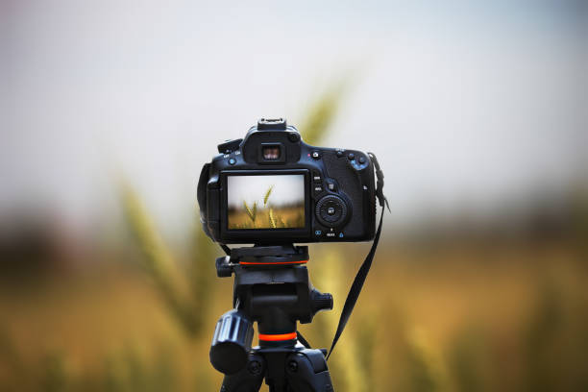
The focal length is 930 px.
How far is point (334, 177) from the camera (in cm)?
74.7
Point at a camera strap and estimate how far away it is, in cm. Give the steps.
Pixel: (366, 262)
Endpoints: (328, 358), (374, 155)
Size in the image = √((374 − 328)² + (358 − 155)²) = 208 px
Actual size ≈ 17.3 cm
Distance from the camera = focal length × actual size / size in the image = 930 × 17.3 / 208 = 77.4 cm
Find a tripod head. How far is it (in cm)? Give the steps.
Pixel: (264, 303)
Endpoints: (222, 372), (299, 246)
Size in the image = √((299 − 222)² + (372 − 246)²) = 148 px
Actual size ≈ 11.7 cm
Distance from the camera = focal length × actual size / size in the image = 930 × 11.7 / 148 = 73.5 cm
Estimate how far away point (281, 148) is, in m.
0.739
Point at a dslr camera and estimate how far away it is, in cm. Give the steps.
Pixel: (286, 189)
Endpoints: (198, 185), (375, 195)
Size in the image = √((375 − 198)² + (195 − 185)²) = 177 px
Actual size ≈ 14.0 cm
Distance from the camera = focal length × actual size / size in the image = 930 × 14.0 / 177 = 73.6 cm
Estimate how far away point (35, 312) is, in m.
1.037
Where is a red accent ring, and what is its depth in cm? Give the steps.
Pixel: (273, 262)
Endpoints: (239, 263), (307, 261)
Size in the image = √((307 − 239)² + (263 − 261)²) = 68 px
Actual size ≈ 5.4 cm
Distance from the camera = focal length × actual size / size in the image = 930 × 5.4 / 68 = 73.9 cm
